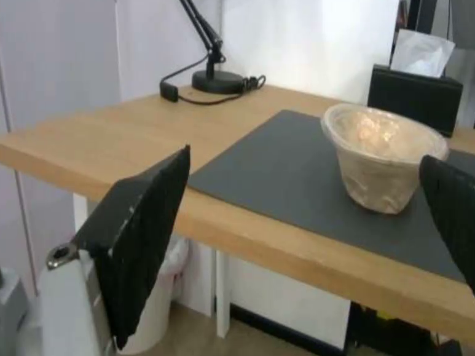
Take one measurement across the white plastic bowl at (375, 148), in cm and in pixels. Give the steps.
Real size ≈ 13.4 cm
Opposite edges: (328, 108), (417, 184)
Size in pixels = √((417 - 328)² + (184 - 108)²) = 117 px
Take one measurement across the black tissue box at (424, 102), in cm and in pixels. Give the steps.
Real size ≈ 19.6 cm
Opposite edges: (369, 91), (458, 109)
Size in pixels = √((458 - 369)² + (109 - 91)²) = 91 px
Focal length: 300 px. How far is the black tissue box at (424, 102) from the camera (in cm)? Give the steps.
Depth = focal length · real size / size in pixels = 300 · 19.6 / 91 = 64.6 cm
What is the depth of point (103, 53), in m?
1.012
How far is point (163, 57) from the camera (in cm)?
102.7
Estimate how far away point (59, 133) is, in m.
0.456
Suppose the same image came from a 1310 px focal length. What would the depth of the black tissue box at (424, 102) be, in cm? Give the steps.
Depth = focal length · real size / size in pixels = 1310 · 19.6 / 91 = 282.2 cm
